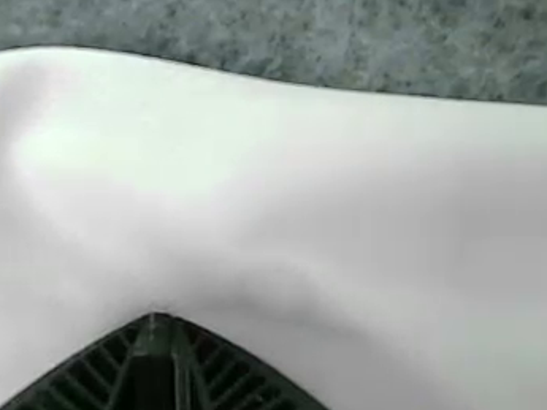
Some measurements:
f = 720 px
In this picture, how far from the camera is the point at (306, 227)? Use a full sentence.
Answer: The z-distance from the camera to the point at (306, 227) is 11.3 centimeters.
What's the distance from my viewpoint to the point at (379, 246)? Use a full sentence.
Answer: The point at (379, 246) has a depth from the camera of 11.4 centimeters.
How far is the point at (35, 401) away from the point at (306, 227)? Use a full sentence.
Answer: A straight line from the point at (35, 401) to the point at (306, 227) would be 4.7 centimeters long.
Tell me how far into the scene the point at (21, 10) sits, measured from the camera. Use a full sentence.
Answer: The estimated depth of the point at (21, 10) from the camera is 11.0 centimeters.
